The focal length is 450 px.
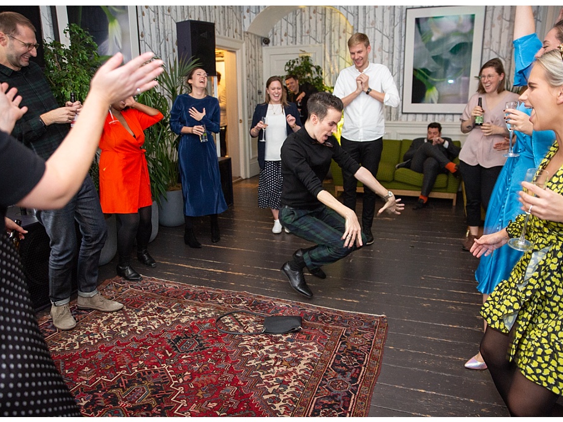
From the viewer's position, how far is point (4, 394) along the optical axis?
1.04 meters

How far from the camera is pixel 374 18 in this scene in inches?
272

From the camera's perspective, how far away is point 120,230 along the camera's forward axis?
3.39 metres

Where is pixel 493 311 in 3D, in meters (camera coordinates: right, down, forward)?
(0.75, 0.36, 1.58)

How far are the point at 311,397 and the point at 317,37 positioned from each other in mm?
6617

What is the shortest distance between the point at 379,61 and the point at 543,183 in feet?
20.1

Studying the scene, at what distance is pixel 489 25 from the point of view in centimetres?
637

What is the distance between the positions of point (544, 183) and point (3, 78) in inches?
101

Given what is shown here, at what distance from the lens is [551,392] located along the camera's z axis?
1364mm

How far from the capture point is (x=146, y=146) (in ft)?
13.6

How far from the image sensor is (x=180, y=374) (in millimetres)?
2257

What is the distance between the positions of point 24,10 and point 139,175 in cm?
141

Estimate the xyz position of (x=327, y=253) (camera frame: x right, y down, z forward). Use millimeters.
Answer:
(308, 289, 3036)

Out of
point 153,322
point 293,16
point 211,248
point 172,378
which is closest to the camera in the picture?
point 172,378

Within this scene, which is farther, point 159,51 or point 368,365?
point 159,51

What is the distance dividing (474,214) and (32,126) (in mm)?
3499

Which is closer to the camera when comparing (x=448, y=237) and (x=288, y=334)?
(x=288, y=334)

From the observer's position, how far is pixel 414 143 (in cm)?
635

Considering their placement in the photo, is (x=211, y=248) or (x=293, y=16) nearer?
(x=211, y=248)

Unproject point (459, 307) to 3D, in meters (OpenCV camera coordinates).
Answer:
(1.16, 0.63, 2.91)

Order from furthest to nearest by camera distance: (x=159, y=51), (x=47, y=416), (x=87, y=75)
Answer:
(x=159, y=51) → (x=87, y=75) → (x=47, y=416)

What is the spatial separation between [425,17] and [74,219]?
592 centimetres

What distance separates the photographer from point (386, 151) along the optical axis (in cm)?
653
